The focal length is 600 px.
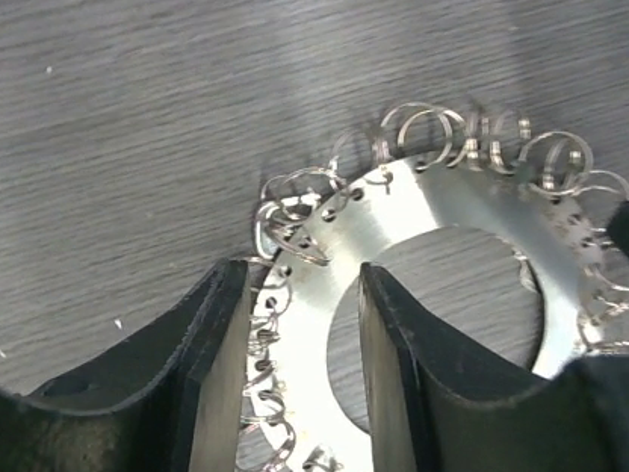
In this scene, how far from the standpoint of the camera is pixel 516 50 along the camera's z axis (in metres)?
0.20

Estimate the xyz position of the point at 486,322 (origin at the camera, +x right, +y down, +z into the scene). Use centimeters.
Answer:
(6.4, 3.2, 22.3)

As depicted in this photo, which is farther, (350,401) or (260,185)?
(350,401)

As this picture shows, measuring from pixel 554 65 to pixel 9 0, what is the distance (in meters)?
0.17

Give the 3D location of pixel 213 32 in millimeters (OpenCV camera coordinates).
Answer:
(-29, -59, 169)

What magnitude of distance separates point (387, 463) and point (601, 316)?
0.538 ft

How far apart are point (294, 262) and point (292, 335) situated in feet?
0.08

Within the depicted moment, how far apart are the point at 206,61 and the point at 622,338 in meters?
0.20

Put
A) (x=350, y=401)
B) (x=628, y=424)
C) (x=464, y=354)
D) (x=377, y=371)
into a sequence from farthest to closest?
(x=350, y=401)
(x=377, y=371)
(x=464, y=354)
(x=628, y=424)

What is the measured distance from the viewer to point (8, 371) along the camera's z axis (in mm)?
180

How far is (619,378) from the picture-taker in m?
0.04

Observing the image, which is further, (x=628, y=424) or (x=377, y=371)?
(x=377, y=371)

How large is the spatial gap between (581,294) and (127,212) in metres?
0.17

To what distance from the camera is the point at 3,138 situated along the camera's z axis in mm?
163

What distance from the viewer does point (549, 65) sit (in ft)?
0.66

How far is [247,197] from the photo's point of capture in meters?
0.18

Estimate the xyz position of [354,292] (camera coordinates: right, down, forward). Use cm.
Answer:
(1.4, 1.9, 20.4)

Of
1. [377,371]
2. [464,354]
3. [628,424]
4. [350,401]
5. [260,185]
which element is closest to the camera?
[628,424]

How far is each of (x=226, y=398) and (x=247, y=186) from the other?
81 millimetres

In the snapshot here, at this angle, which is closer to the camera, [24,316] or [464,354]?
[464,354]

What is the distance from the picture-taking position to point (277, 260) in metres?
0.19

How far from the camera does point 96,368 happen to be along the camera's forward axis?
0.276 ft

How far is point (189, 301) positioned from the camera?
11.7 centimetres
